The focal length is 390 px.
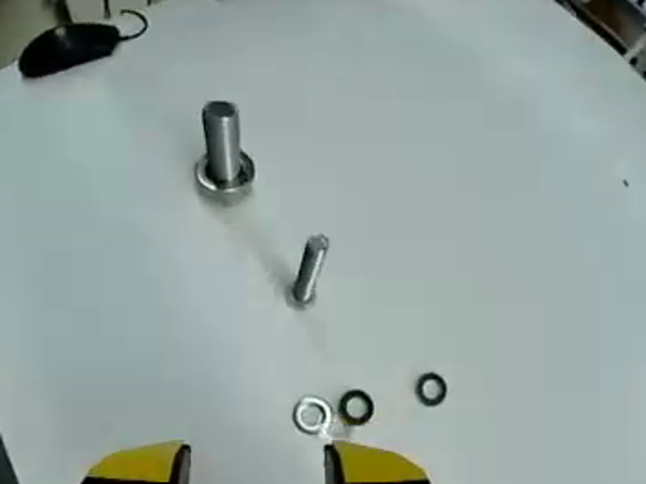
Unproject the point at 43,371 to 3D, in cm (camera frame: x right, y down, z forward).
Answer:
(-15.1, 7.0, 16.3)

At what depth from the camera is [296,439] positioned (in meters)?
0.174

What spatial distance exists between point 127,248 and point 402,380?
17.7cm

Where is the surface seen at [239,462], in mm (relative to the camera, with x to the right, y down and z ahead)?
(-36, 107, 163)

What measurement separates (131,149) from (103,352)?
5.91 inches

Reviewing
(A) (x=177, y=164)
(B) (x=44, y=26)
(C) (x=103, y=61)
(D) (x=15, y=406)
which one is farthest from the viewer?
(B) (x=44, y=26)

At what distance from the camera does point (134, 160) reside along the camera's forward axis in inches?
9.69

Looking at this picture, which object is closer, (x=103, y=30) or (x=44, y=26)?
(x=103, y=30)

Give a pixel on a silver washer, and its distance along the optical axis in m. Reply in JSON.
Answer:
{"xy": [312, 417], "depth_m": 0.181}

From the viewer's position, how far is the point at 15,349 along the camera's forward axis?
16.5 centimetres

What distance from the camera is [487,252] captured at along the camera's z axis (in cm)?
25.3

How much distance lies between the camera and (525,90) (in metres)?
0.385

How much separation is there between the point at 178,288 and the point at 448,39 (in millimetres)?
419

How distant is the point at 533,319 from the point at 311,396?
0.524ft

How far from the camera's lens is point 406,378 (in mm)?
200

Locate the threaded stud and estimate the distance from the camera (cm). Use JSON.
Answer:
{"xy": [221, 140], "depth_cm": 19.8}

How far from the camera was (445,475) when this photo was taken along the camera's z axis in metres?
0.175

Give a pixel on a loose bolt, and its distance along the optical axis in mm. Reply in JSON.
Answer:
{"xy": [309, 270], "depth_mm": 180}

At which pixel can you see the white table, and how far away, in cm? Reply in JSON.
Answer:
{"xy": [514, 167], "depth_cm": 30.5}

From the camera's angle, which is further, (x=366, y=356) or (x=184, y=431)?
(x=366, y=356)

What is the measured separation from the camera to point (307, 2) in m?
0.407
